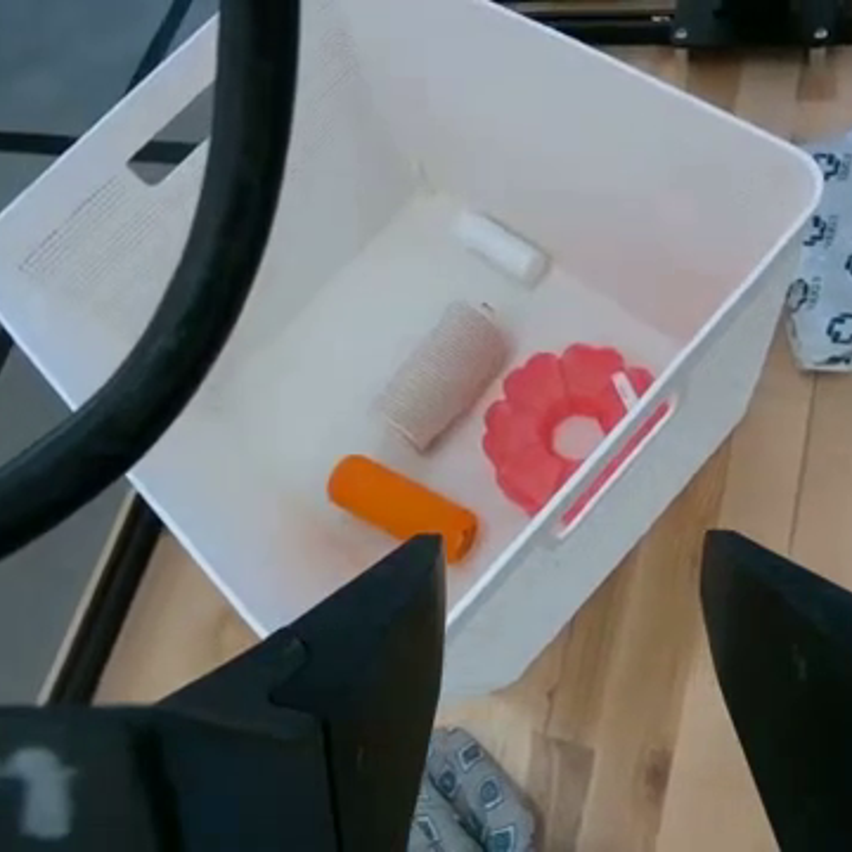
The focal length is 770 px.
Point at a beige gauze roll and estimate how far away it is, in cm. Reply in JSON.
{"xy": [443, 377], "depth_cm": 53.4}
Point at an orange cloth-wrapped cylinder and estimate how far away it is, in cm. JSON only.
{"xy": [370, 488], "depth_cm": 51.9}
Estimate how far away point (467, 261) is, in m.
0.603
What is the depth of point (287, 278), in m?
0.592
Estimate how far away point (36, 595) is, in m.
1.618
